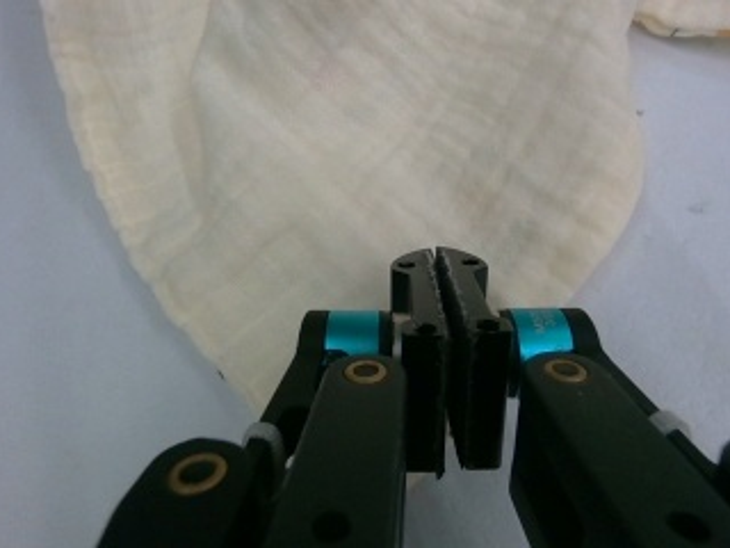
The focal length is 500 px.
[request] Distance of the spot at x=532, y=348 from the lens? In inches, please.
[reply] 2.9 in
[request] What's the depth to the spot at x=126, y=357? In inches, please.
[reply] 4.6 in
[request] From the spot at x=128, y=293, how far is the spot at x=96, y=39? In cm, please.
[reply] 9.5 cm
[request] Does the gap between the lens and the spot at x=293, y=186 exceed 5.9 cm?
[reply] yes
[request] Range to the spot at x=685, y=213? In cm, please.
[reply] 11.7 cm
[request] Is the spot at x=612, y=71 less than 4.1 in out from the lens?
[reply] no
